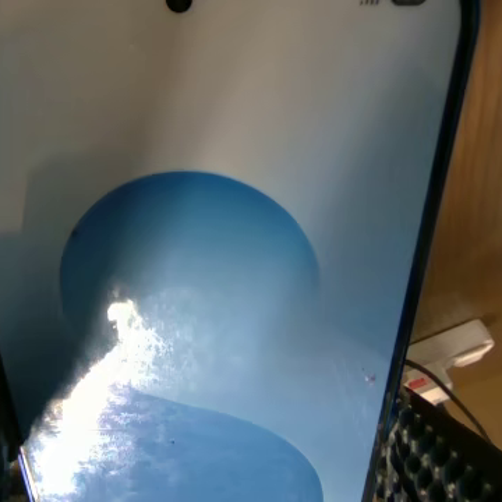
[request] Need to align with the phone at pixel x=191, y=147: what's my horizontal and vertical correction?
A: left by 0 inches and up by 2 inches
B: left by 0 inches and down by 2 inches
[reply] A
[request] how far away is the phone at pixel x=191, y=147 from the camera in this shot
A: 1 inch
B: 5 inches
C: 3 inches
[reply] C
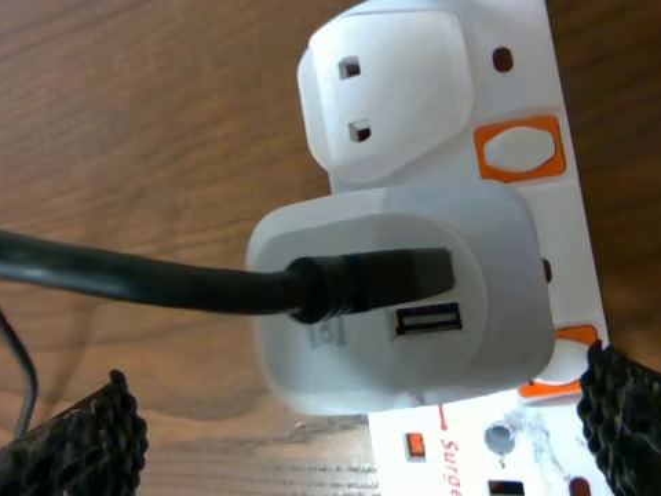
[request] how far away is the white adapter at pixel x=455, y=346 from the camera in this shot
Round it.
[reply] 3 inches
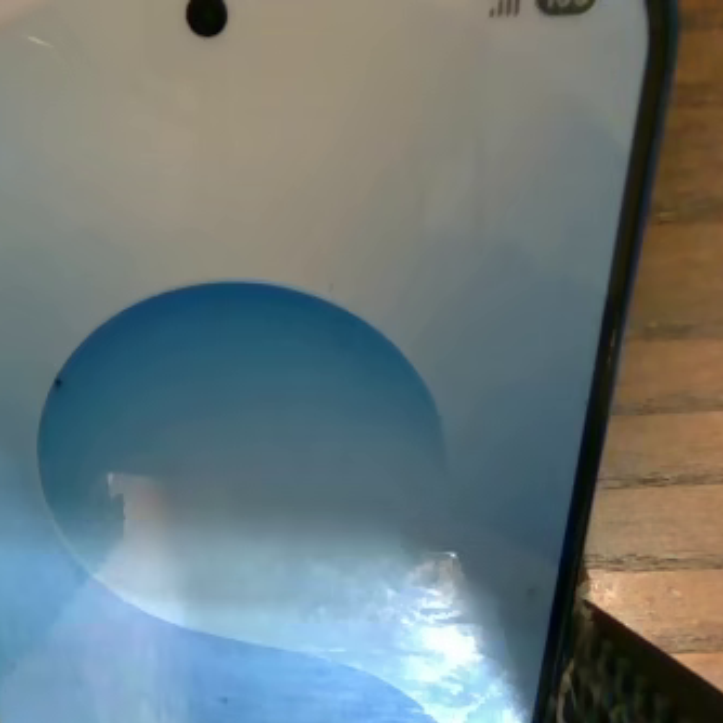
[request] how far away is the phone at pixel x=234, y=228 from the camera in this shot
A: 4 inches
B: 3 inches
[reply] B
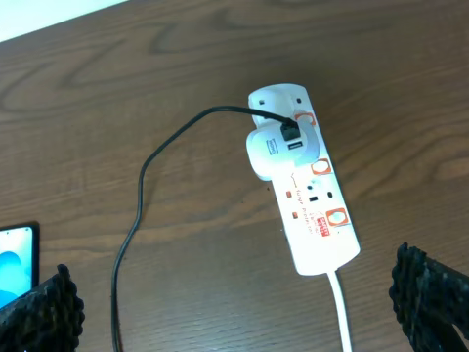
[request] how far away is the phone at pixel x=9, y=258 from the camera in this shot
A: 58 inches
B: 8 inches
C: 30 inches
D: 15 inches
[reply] D
